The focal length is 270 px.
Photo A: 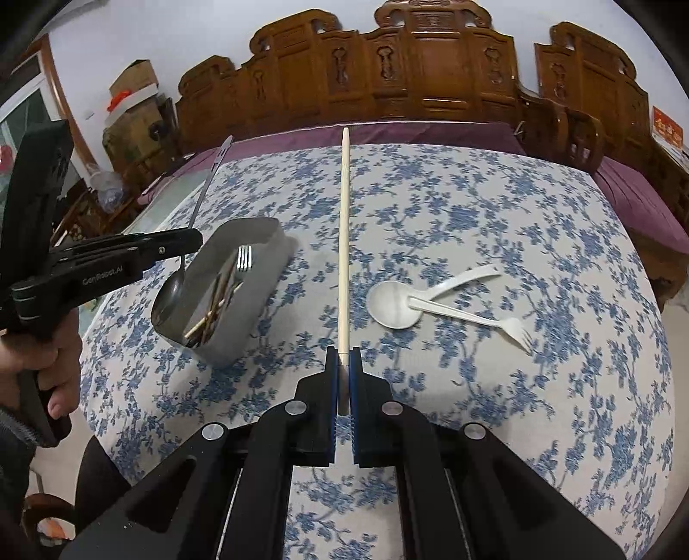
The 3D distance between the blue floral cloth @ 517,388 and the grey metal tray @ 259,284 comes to 0.31 m.
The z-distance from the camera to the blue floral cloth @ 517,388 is 0.20 m.
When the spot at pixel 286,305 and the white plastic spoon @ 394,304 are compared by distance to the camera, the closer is the white plastic spoon @ 394,304.
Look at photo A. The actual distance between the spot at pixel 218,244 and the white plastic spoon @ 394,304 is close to 0.28 m.
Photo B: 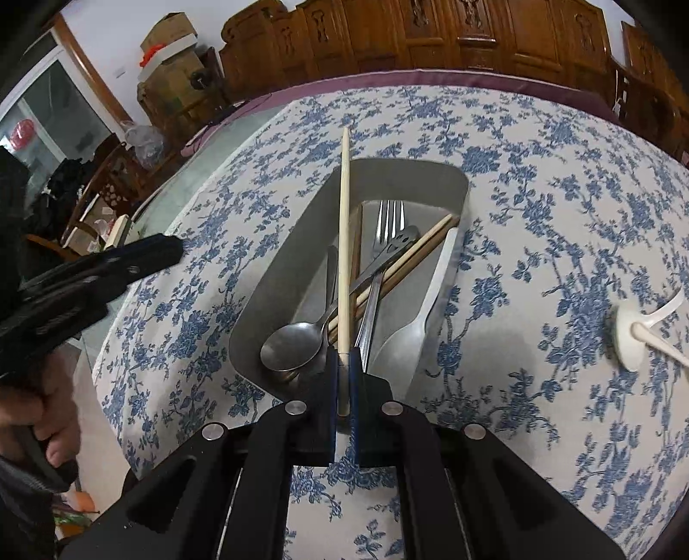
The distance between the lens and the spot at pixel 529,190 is 0.21 m.
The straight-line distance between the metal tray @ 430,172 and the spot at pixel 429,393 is 0.18 m.
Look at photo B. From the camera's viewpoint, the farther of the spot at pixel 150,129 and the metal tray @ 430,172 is the spot at pixel 150,129.
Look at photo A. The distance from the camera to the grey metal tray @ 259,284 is 0.31 m.
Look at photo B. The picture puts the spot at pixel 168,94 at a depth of 1.07 m.
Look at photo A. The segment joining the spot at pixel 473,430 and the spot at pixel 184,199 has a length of 0.84 m.
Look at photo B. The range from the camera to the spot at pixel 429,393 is 0.16 m.
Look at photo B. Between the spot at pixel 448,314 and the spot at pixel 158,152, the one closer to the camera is the spot at pixel 448,314.
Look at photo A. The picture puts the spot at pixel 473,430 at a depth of 0.06 m.
